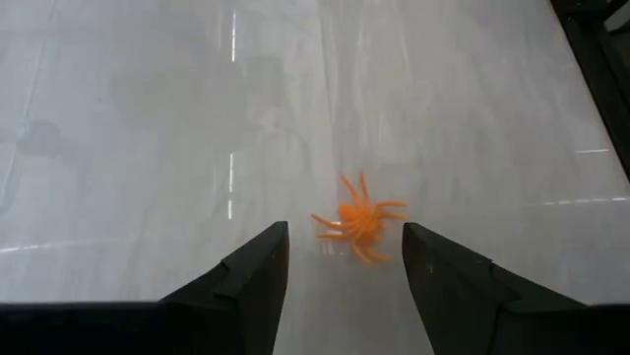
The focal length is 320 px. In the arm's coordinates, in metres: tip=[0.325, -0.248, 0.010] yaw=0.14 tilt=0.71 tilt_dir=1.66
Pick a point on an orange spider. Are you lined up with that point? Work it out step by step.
Orange spider: pixel (356, 219)
Spot straight below the gripper: (343, 241)
Error right in the image ≈ 0.004 m
Error up in the image ≈ 0.008 m
Image right, in the arm's axes = (cos(yaw), sin(yaw)) = (cos(0.14), sin(0.14)) = (0.990, 0.140)
Image up, in the arm's axes = (-sin(yaw), cos(yaw)) = (-0.140, 0.990)
Move = error right · image right + error up · image up = 0.004 · (0.990, 0.140) + 0.008 · (-0.140, 0.990) = (0.003, 0.008) m
Goal = tip + move = (0.325, -0.248) + (0.003, 0.008) = (0.328, -0.240) m
Distance to move = √(0.003² + 0.008²) = 0.009 m
Lined up (within 0.02 m)? 0.009 < 0.02, so yes
